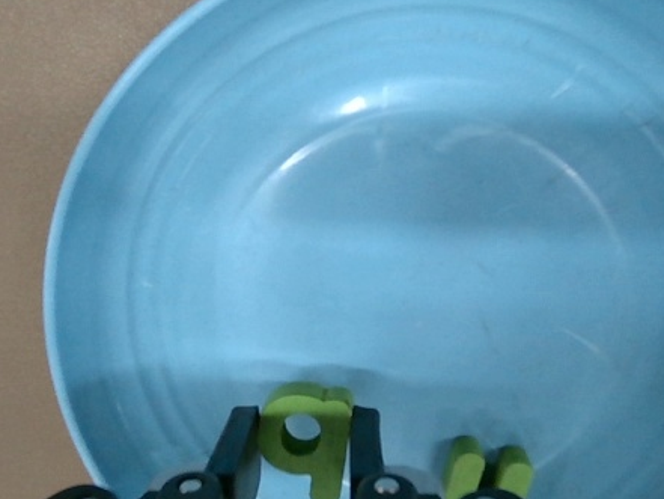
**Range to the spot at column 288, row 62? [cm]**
15.0 cm.

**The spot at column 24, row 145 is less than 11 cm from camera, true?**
Nope.

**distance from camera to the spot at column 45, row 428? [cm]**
19.4 cm.

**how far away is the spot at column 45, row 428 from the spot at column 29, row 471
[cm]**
1.8 cm.

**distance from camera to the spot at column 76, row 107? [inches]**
6.6 in.

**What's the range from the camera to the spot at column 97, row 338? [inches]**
6.5 in.

